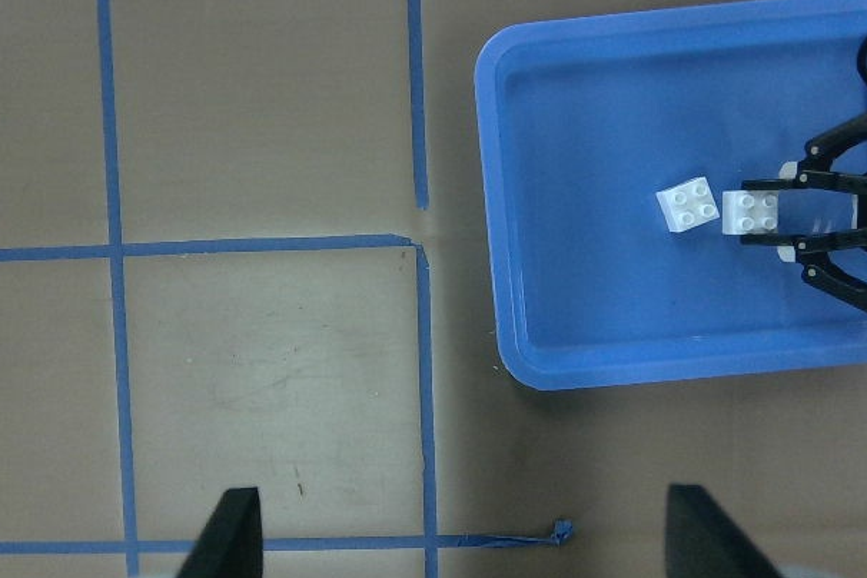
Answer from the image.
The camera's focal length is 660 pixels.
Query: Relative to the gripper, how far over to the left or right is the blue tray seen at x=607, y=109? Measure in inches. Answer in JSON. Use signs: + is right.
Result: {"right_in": 5.2}
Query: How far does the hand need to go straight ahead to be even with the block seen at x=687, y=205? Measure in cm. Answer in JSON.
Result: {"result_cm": 33.3}
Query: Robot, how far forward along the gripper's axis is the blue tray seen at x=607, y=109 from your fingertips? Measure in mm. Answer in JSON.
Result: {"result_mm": 357}
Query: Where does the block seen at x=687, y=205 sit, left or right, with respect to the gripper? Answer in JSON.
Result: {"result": "right"}
